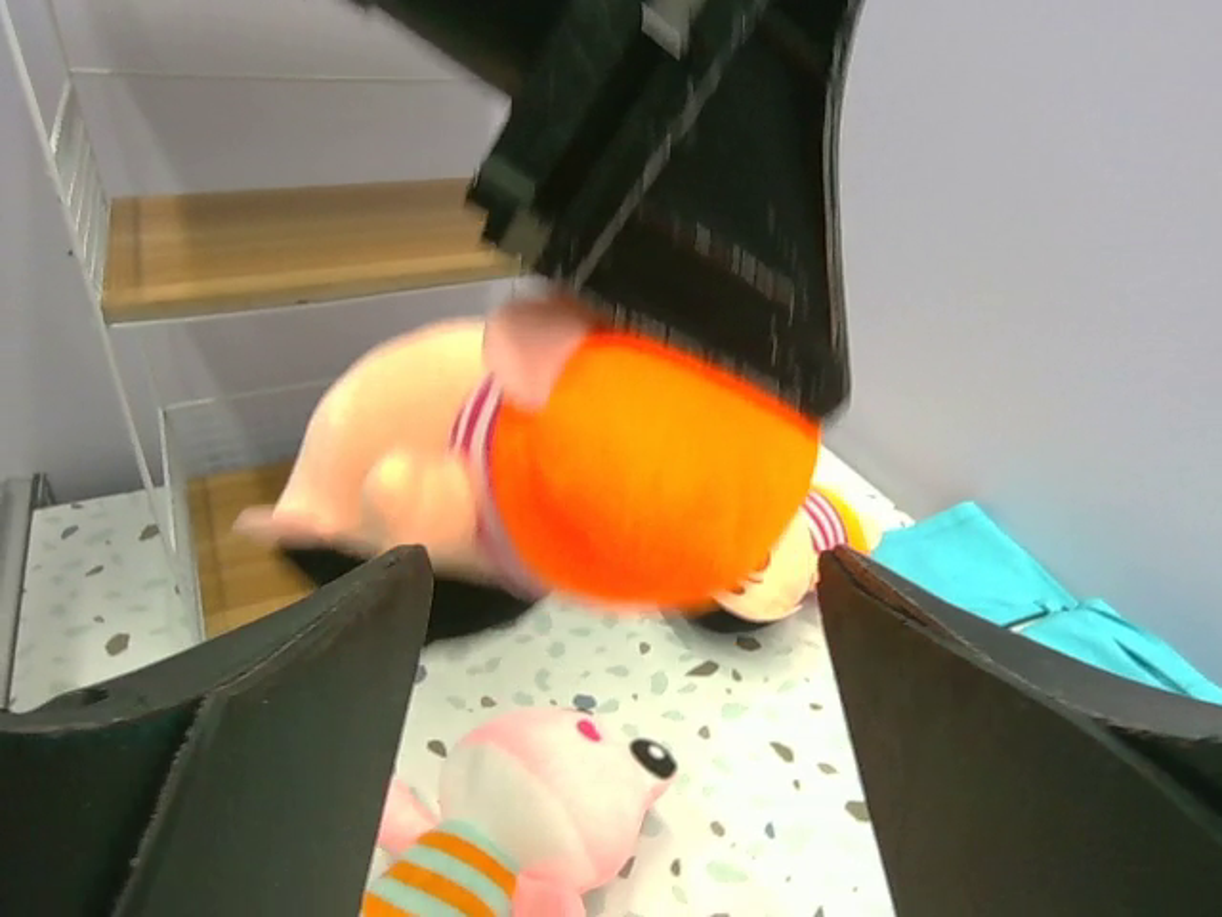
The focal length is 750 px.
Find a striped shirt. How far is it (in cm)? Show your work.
Location: (451, 874)
Endpoints: (390, 869), (516, 869)
Apparent size = 516 − 390 = 126 px
Real size ≈ 6.0 cm
Depth = focal length × real size ÷ apparent size = 750 × 6.0 ÷ 126 = 35.7 cm
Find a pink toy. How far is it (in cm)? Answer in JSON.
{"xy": [545, 797], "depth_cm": 35.6}
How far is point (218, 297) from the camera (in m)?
0.383
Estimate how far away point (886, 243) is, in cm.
72.6
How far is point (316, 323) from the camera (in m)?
0.637
